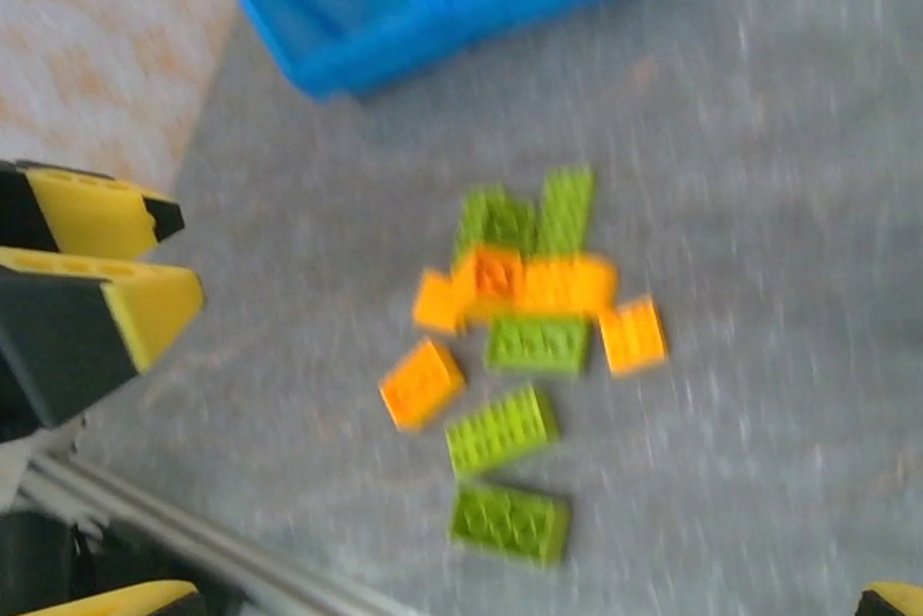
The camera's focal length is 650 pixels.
For lining up with the orange brick at x=634, y=339, which lateral direction is correct for the gripper?
Answer:
right
Quick one: in the image, is the green brick at x=512, y=522 down or up from the orange brick at x=634, y=339?
Answer:
down
If the lime-green brick at x=523, y=342 had to go to where the orange brick at x=634, y=339 is, what would the move be in the camera's left/right, up/down and forward/back directions? Give it in centimeters.
Answer:
right: 6.0 / up: 0.0 / back: 3.7
